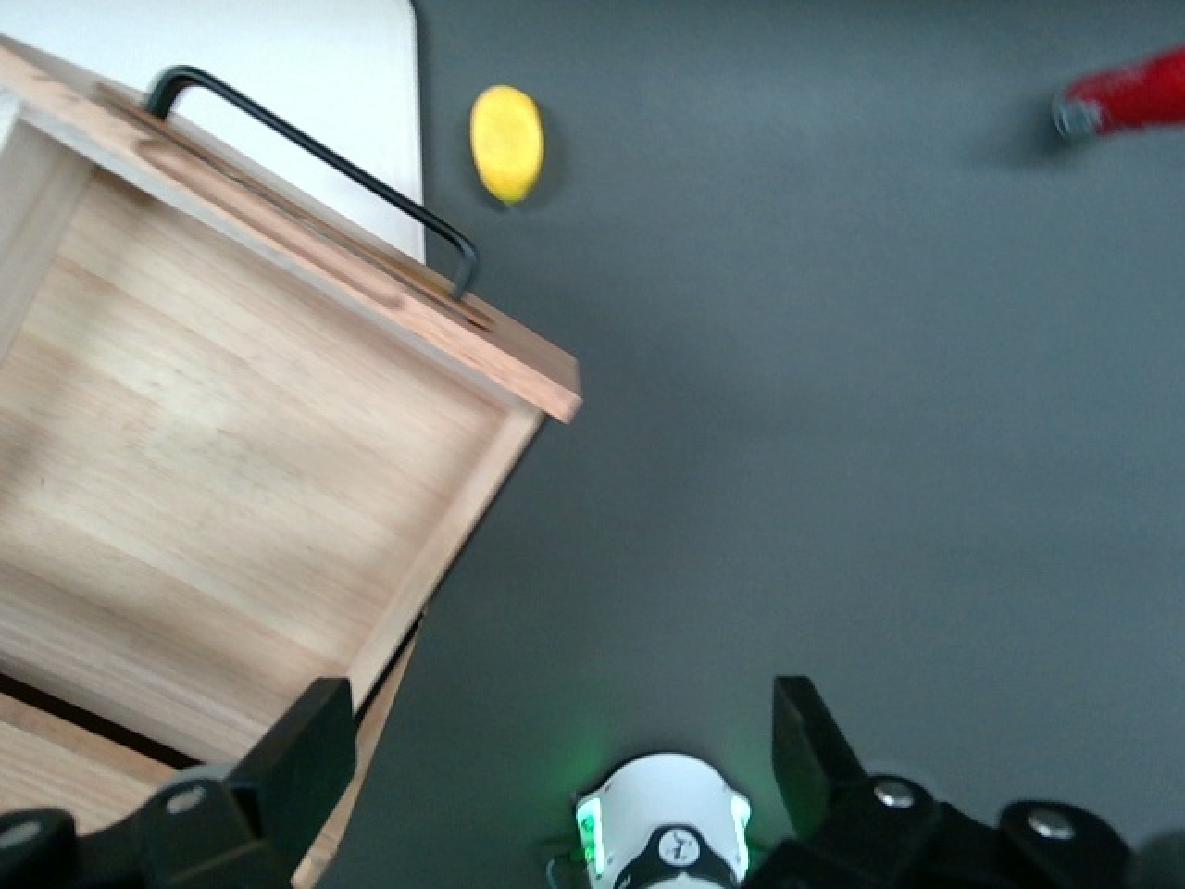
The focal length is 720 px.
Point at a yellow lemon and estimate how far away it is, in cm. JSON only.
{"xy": [504, 121], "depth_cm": 54.4}
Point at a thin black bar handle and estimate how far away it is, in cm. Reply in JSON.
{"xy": [178, 78], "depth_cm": 34.1}
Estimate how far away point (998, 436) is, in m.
0.68
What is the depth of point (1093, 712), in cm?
78.0
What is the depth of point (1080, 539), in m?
0.72
